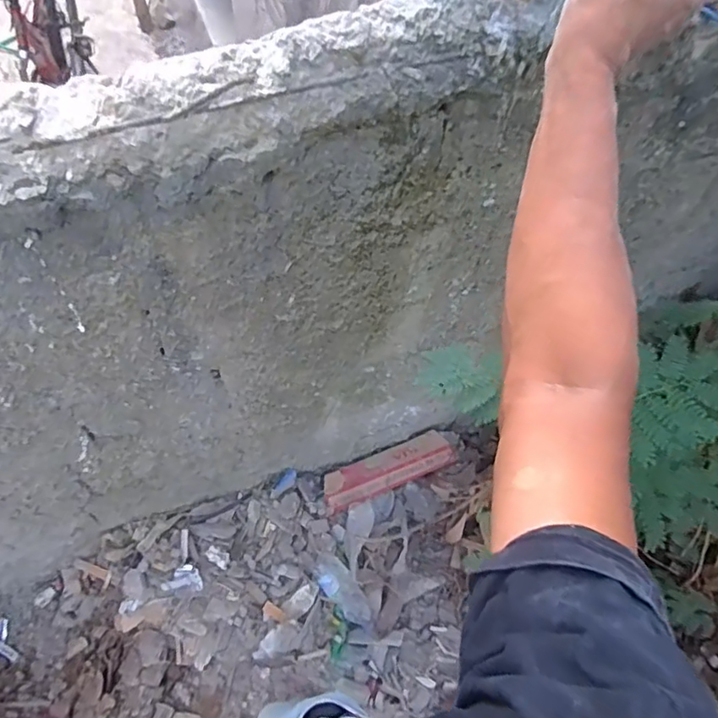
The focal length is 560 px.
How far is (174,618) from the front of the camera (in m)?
1.334

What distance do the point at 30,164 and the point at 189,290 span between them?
27.3cm

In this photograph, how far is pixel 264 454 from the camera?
133.8 centimetres

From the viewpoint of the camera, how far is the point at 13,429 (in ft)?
2.817

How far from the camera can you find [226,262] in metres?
0.747

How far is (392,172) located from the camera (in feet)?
2.382

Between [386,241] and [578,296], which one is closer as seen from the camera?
[578,296]

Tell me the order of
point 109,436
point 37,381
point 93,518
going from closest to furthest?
point 37,381 → point 109,436 → point 93,518

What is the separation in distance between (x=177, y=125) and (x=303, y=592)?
1183mm

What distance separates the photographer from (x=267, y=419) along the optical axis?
3.887 ft

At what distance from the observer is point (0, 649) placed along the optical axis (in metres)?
1.472

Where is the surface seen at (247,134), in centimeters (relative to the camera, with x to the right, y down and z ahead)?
(-11.9, -23.8, 58.8)

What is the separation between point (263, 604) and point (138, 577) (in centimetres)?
31.8

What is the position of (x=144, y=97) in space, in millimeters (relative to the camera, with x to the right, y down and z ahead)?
(-206, -250, 527)

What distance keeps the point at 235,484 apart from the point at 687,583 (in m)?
1.033

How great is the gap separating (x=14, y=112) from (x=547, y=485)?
0.544 metres

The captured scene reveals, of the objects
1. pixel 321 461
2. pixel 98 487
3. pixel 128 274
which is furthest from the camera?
pixel 321 461

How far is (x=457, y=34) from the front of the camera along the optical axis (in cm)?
59.9

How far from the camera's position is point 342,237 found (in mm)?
795

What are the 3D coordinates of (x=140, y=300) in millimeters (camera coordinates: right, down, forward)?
(-294, -78, 738)

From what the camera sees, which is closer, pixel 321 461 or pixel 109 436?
pixel 109 436

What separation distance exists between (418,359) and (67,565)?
105.9 cm

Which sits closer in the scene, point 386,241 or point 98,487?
point 386,241
